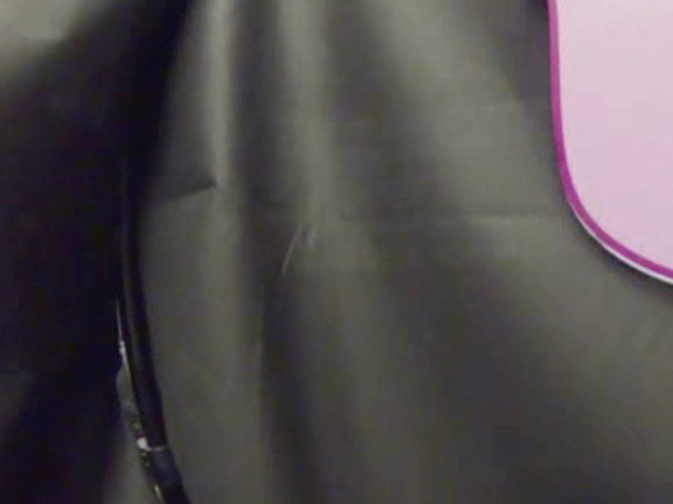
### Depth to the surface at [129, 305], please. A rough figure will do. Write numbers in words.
Thirty-seven centimetres

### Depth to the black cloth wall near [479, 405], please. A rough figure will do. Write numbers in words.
Thirty-three centimetres

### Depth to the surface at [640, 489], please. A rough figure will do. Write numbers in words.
Twenty-nine centimetres

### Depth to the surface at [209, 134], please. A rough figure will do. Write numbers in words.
Thirty-five centimetres

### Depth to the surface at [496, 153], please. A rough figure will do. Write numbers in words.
Thirty-four centimetres

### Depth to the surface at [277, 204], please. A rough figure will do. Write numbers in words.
Thirty-seven centimetres

